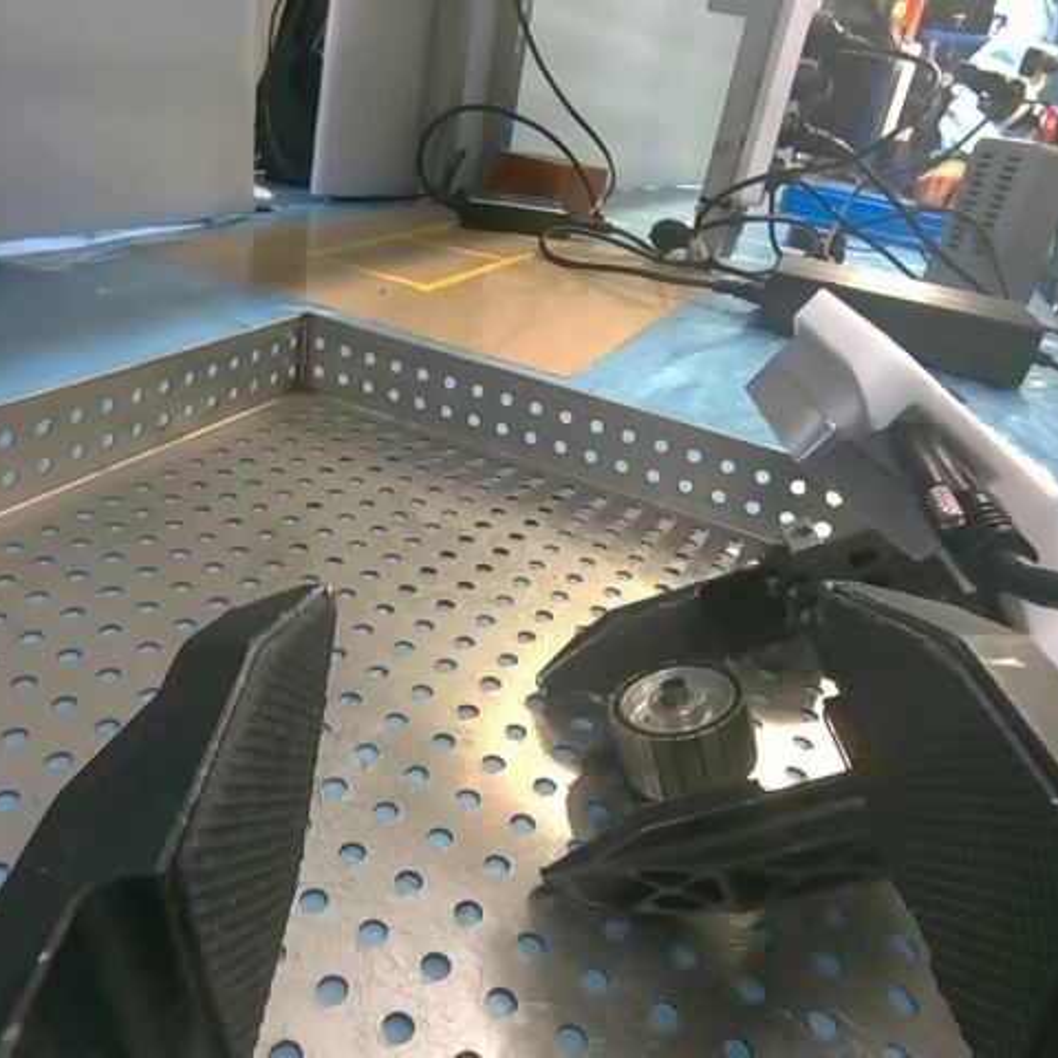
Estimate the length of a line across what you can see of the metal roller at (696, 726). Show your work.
Real span ~ 3.4 cm
Opposite edges: (616, 744), (748, 715)
Apparent span = sqrt((748 - 616)**2 + (744 - 715)**2) = 135 px
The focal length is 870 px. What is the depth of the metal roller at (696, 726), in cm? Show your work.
Distance = focal length * real span / apparent span = 870 * 3.4 / 135 = 21.9 cm
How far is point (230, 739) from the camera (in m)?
0.070
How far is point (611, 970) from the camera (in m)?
0.176
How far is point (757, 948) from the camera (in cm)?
18.4
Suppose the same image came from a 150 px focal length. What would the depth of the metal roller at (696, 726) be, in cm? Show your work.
Distance = focal length * real span / apparent span = 150 * 3.4 / 135 = 3.8 cm
